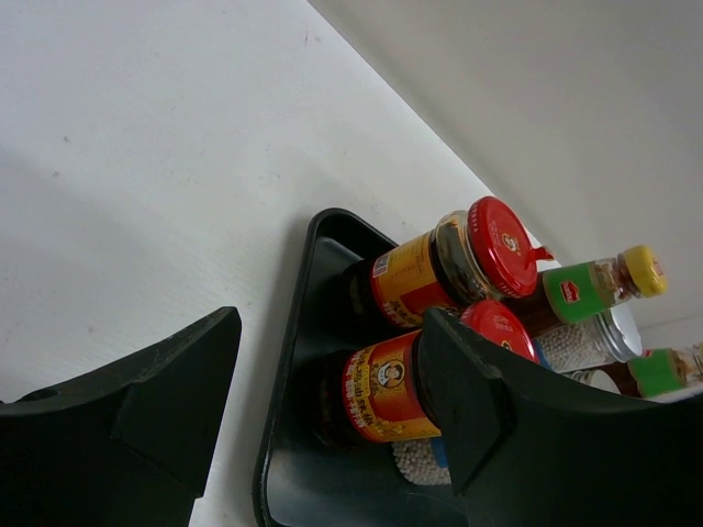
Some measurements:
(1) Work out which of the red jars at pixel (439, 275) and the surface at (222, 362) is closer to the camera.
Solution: The surface at (222, 362)
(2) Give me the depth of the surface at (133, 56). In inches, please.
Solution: 11.4 in
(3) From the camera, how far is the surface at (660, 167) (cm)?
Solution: 58.4 cm
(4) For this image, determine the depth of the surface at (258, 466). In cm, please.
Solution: 22.8 cm
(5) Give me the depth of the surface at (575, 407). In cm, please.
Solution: 6.2 cm
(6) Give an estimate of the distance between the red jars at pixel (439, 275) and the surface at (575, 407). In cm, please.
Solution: 20.3 cm
